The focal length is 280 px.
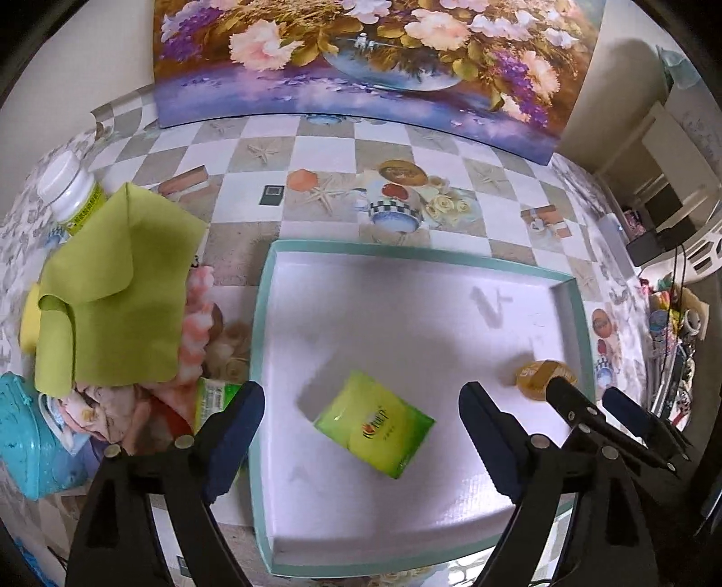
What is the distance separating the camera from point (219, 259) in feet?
0.674

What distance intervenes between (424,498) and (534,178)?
41.8cm

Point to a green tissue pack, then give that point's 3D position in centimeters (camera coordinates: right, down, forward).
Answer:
(374, 424), at (0.9, 6.9, 15.8)

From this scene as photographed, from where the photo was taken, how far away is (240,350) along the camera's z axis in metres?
0.187

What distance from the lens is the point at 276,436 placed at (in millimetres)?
169

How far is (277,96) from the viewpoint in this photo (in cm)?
25.4

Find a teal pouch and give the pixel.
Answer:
(31, 437)

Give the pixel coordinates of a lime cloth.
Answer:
(112, 289)

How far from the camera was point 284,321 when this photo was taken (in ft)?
0.638

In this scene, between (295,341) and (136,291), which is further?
(295,341)

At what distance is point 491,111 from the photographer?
10.79 inches

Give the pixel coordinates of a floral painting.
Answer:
(361, 59)

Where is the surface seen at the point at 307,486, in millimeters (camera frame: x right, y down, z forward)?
(-36, 121, 161)

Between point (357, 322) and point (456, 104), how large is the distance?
12.36 inches

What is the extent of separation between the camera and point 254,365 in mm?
157

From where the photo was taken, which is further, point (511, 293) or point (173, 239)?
point (511, 293)

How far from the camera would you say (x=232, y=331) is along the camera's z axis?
190 millimetres

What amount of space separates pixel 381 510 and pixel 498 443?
0.454 ft

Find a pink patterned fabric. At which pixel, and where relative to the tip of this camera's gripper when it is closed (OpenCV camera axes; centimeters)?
[198,325], offset (-9.9, -2.5, 1.9)

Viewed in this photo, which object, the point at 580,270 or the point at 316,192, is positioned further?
the point at 580,270

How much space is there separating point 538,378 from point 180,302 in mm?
260

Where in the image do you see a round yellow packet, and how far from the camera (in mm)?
(535, 377), 184 mm

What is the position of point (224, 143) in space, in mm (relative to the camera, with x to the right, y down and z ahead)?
(-155, -192, 248)
